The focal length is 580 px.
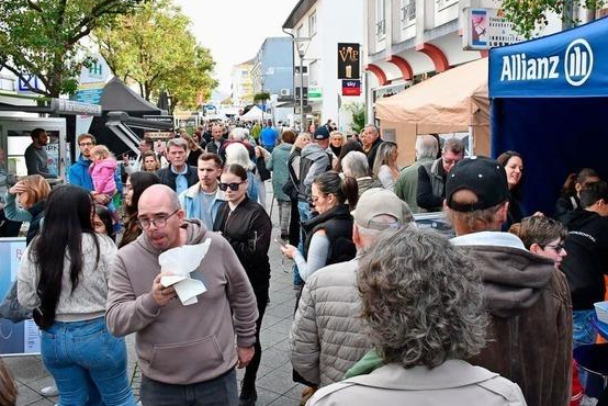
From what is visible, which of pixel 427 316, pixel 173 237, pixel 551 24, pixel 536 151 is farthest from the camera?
pixel 551 24

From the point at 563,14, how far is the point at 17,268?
6007 millimetres

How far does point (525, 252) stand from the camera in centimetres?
187

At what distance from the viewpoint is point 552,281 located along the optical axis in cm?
193

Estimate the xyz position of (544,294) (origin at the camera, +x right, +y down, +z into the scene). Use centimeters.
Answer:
(79, 30, 190)

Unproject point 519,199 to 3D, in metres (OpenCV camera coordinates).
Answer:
(2.12, -0.04, 5.71)

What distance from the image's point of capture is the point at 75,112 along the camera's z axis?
10.4 meters

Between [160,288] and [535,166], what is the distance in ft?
16.1

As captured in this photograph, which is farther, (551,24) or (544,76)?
(551,24)

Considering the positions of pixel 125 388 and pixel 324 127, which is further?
pixel 324 127

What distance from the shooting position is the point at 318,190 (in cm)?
409

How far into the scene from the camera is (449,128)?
7.54 metres

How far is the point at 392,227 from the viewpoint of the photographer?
2497mm

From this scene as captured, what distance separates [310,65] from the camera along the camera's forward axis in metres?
39.6

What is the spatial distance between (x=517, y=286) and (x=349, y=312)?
727mm

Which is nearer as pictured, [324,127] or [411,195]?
[411,195]

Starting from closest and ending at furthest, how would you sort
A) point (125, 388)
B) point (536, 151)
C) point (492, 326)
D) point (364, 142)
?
point (492, 326) < point (125, 388) < point (536, 151) < point (364, 142)

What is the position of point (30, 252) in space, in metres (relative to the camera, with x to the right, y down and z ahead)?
(-1.50, 0.27, 3.24)

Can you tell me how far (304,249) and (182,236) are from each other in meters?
1.89

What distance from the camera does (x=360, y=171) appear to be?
545 centimetres

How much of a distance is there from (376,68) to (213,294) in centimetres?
2050

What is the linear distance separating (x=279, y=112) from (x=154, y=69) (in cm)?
2114

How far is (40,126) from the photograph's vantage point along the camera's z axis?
34.7ft
